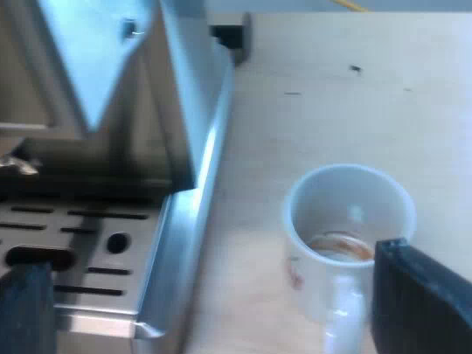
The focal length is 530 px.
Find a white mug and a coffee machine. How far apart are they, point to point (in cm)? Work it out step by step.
White mug: pixel (343, 208), depth ~ 39.6 cm
Coffee machine: pixel (72, 65), depth ~ 21.0 cm
Difference in the image plane ~ 17.1 cm
Depth difference = 39.6 - 21.0 = 18.6 cm
Distance = sqrt(difference in the image plane**2 + depth difference**2) = sqrt(17.1**2 + 18.6**2) = 25.3 cm
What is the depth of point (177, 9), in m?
0.354
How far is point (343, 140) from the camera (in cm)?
51.0
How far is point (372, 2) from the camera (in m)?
1.141
